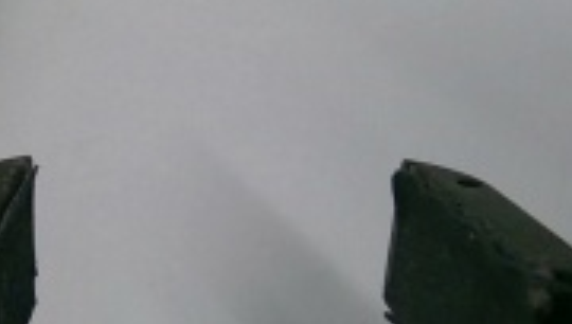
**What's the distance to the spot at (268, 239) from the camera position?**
The camera is 178 mm from the spot at (268, 239).

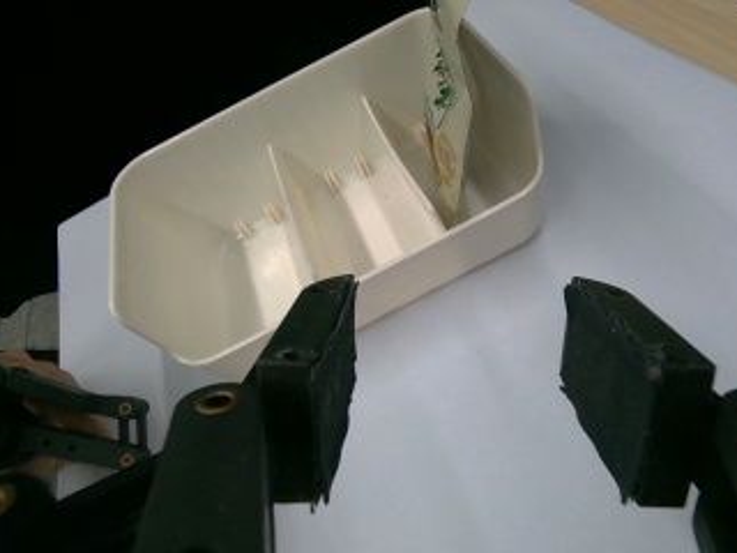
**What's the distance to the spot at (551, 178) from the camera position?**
The camera is 315 mm from the spot at (551, 178).

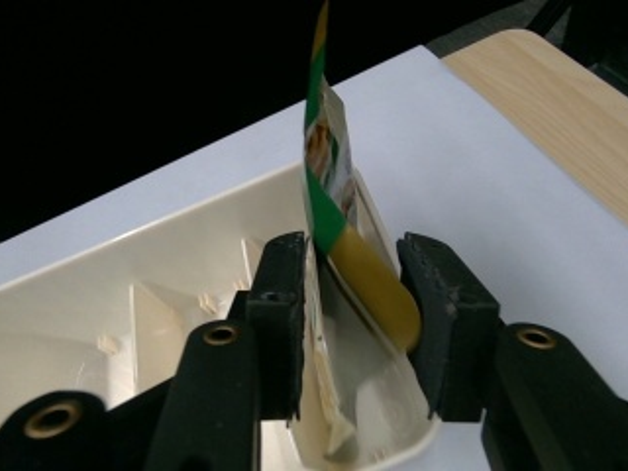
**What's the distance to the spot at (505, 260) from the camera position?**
The camera is 265 mm from the spot at (505, 260).

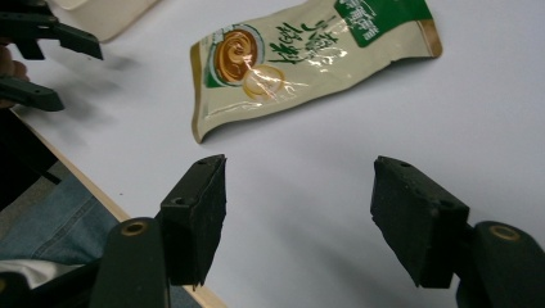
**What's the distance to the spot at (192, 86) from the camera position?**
The camera is 245 mm from the spot at (192, 86).

